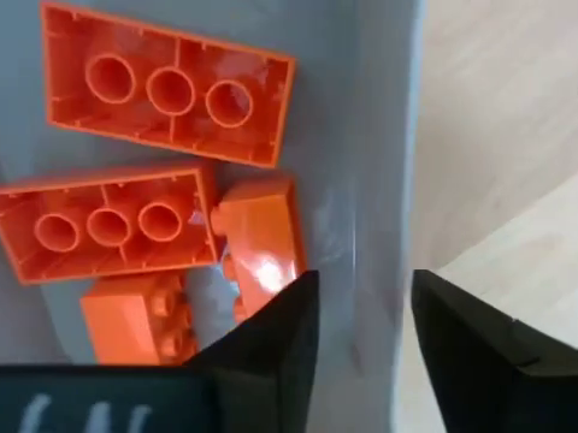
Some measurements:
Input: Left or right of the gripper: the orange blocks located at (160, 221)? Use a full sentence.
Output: The orange blocks located at (160, 221) is positioned to the gripper's left.
